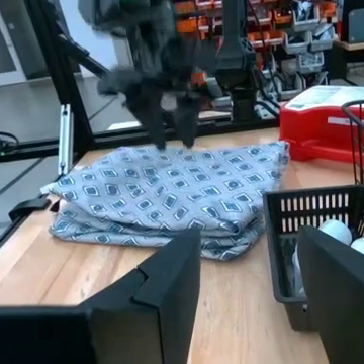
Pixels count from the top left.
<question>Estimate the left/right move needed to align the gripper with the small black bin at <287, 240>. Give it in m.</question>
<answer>0.069 m to the right.</answer>
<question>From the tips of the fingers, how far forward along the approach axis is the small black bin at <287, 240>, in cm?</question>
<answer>Approximately 23.2 cm.</answer>
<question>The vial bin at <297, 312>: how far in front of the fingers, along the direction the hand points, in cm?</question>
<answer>Approximately 10.9 cm.</answer>
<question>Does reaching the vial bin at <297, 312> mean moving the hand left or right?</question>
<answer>Right.</answer>
